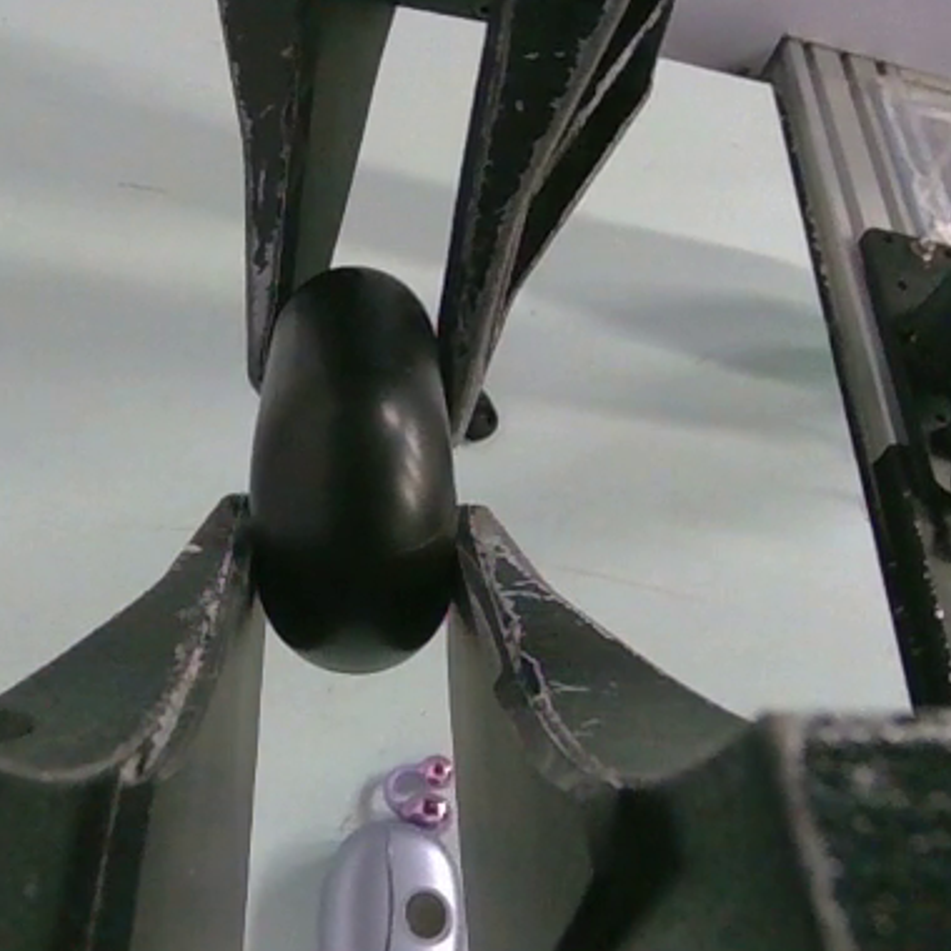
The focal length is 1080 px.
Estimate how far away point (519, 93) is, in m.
0.144
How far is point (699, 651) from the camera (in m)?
0.464
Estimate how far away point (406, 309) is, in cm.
15.1
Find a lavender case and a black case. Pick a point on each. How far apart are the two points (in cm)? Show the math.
Lavender case: pixel (404, 914), depth ≈ 34.8 cm
Black case: pixel (354, 464), depth ≈ 12.1 cm
Gap in the image plane ≈ 16.2 cm
Depth gap = 34.8 - 12.1 = 22.7 cm
Distance = √(gap in the image plane² + depth gap²) = √(16.2² + 22.7²) = 27.9 cm
